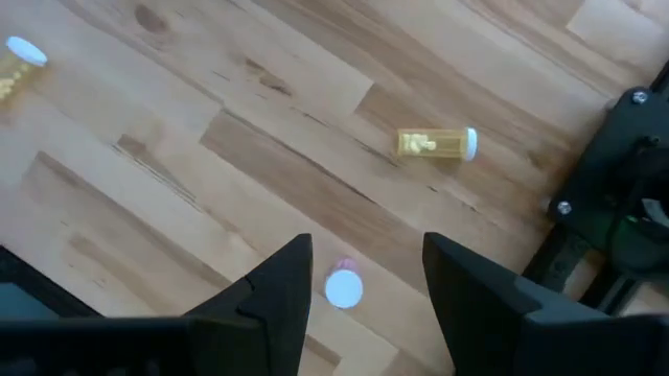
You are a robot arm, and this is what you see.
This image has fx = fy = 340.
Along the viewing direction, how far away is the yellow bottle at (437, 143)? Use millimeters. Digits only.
299
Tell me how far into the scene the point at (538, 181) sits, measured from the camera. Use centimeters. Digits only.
30.0
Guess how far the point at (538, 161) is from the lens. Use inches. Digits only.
11.8
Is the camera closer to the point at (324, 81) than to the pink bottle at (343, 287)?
no
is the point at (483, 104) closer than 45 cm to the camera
yes
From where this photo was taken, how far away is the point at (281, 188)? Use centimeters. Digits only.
30.5
